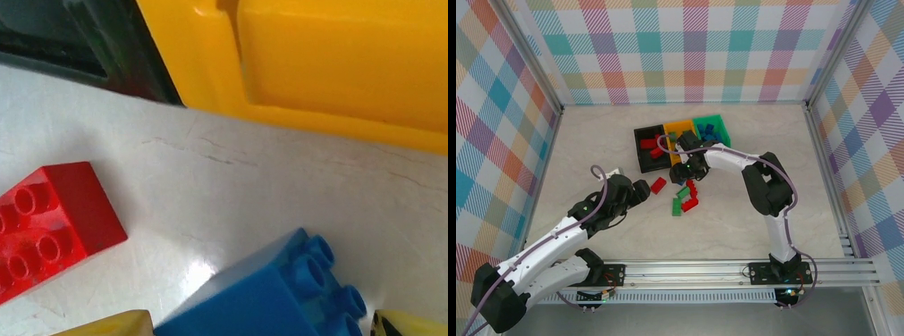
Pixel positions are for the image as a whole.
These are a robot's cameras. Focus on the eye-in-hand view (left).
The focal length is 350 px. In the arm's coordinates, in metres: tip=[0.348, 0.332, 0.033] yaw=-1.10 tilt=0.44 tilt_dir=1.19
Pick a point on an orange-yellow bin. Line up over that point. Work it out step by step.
Orange-yellow bin: at (377, 61)
Going straight down, the gripper lands at: (261, 328)
Offset right in the picture ≈ 0.027 m
Offset up in the picture ≈ 0.059 m
Picture right, in the arm's axes = (cos(yaw), sin(yaw)) = (cos(-1.10), sin(-1.10)) = (0.454, -0.891)
Picture up, in the arm's axes = (-sin(yaw), cos(yaw)) = (0.891, 0.454)
Move = offset right · picture right + offset up · picture up = 0.027 · (0.454, -0.891) + 0.059 · (0.891, 0.454) = (0.065, 0.003) m
New position = tip + move = (0.348, 0.332) + (0.065, 0.003) = (0.413, 0.335) m
Distance to move = √(0.065² + 0.003²) = 0.065 m
Lined up before the move (within 0.02 m)? 0.065 ≥ 0.02, so no
